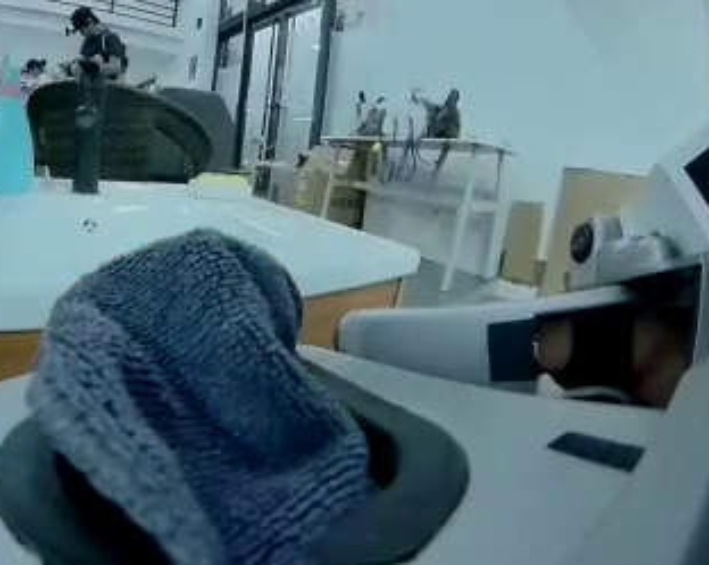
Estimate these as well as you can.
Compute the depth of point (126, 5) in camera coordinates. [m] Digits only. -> 3.280
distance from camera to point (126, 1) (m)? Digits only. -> 3.243
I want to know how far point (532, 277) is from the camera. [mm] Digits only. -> 2275
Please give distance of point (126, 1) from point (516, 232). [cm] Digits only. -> 594.1
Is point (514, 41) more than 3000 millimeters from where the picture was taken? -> No.
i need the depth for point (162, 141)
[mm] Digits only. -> 650
